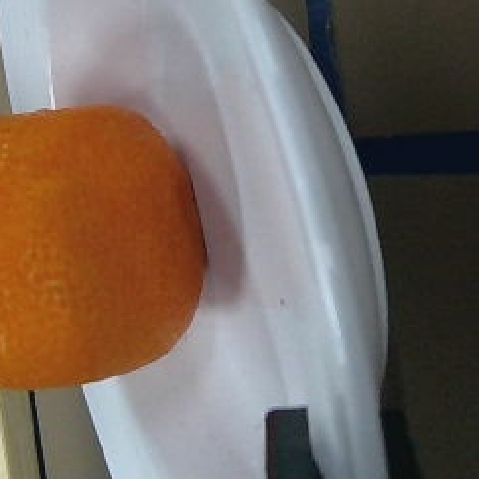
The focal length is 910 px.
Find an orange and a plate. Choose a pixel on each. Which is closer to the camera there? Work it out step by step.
Orange: pixel (58, 245), depth: about 18.7 cm
Plate: pixel (133, 4), depth: about 22.6 cm
Comparison: 18.7 < 22.6
Closer: orange
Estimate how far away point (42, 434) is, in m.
0.43
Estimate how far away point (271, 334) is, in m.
0.20
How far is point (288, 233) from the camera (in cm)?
11.9
